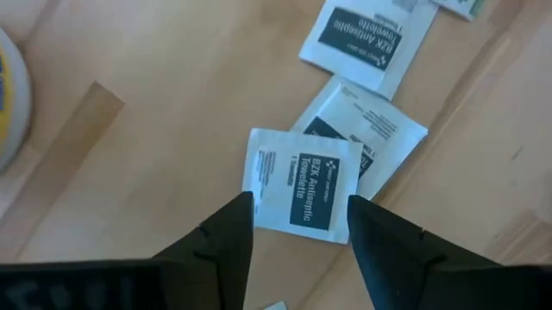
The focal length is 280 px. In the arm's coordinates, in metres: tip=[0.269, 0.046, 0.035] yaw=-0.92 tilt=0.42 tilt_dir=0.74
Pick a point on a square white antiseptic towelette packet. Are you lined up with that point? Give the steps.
Square white antiseptic towelette packet: pixel (302, 166)
Spot straight below the gripper: (300, 198)
Offset right in the image ≈ 0.000 m
Offset up in the image ≈ 0.016 m
Image right, in the arm's axes = (cos(yaw), sin(yaw)) = (cos(-0.92), sin(-0.92)) = (0.606, -0.796)
Image up, in the arm's axes = (-sin(yaw), cos(yaw)) = (0.796, 0.606)
Move = offset right × image right + offset up × image up = 0.000 × (0.606, -0.796) + 0.016 × (0.796, 0.606) = (0.013, 0.010) m
New position = tip + move = (0.269, 0.046) + (0.013, 0.010) = (0.282, 0.056) m
Distance to move = √(0.013² + 0.010²) = 0.016 m
Lined up (within 0.02 m)? 0.016 < 0.02, so yes
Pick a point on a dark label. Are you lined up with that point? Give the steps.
Dark label: pixel (354, 34)
Spot straight below the gripper: (300, 198)
Offset right in the image ≈ 0.027 m
Offset up in the image ≈ 0.084 m
Image right, in the arm's axes = (cos(yaw), sin(yaw)) = (cos(-0.92), sin(-0.92)) = (0.606, -0.796)
Image up, in the arm's axes = (-sin(yaw), cos(yaw)) = (0.796, 0.606)
Move = offset right × image right + offset up × image up = 0.027 × (0.606, -0.796) + 0.084 × (0.796, 0.606) = (0.083, 0.029) m
New position = tip + move = (0.269, 0.046) + (0.083, 0.029) = (0.352, 0.075) m
Distance to move = √(0.083² + 0.029²) = 0.088 m
Lined up (within 0.02 m)? 0.088 ≥ 0.02, so no
